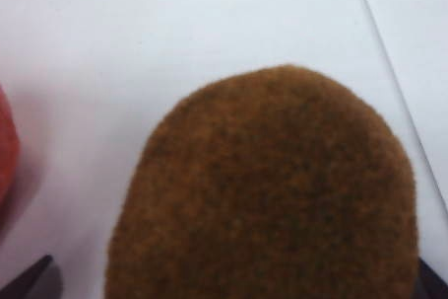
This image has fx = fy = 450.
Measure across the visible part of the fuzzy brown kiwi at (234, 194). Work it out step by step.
True span ≈ 5.3 cm
Edge pixels: (126, 194), (415, 194)
Apparent span = 415 − 126 = 289 px
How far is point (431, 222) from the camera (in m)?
0.11
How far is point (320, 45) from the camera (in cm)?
14.4
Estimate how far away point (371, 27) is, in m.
0.14
